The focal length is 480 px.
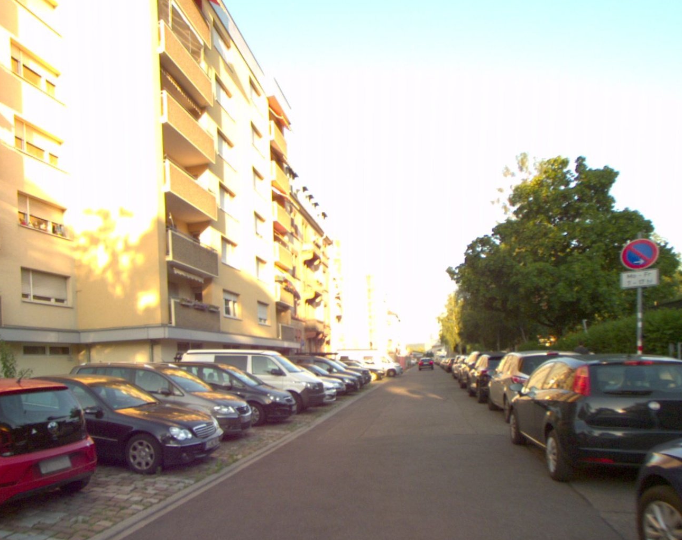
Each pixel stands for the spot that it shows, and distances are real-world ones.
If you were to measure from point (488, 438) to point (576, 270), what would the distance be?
20.6 m

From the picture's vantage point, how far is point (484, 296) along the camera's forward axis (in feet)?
104

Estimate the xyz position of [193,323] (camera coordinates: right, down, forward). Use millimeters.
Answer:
(-6354, 2181, 19775)

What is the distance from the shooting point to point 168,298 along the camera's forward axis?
1870 centimetres

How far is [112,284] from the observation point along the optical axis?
60.8ft

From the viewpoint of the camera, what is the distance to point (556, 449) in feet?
18.7

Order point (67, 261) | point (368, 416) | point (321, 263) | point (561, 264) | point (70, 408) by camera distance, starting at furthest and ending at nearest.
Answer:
point (321, 263), point (561, 264), point (67, 261), point (368, 416), point (70, 408)

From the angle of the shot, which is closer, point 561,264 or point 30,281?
point 30,281

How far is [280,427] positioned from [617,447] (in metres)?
8.42

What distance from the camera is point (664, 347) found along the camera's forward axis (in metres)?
15.8

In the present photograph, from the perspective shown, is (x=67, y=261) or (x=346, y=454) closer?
(x=346, y=454)

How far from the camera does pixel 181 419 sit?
7.45 meters

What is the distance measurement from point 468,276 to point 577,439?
2823cm

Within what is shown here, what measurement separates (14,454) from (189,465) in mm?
2806

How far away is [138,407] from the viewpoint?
7.52 metres

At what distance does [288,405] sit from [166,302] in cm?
849

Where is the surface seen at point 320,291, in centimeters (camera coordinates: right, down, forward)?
(-212, 201, 4287)

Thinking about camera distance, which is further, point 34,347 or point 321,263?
point 321,263

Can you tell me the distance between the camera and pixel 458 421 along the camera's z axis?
455 inches

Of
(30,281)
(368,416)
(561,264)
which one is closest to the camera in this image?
(368,416)

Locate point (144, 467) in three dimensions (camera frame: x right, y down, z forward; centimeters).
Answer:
(-290, 285, 637)

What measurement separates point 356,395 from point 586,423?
56.2 feet

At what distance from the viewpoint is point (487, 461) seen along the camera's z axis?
719cm
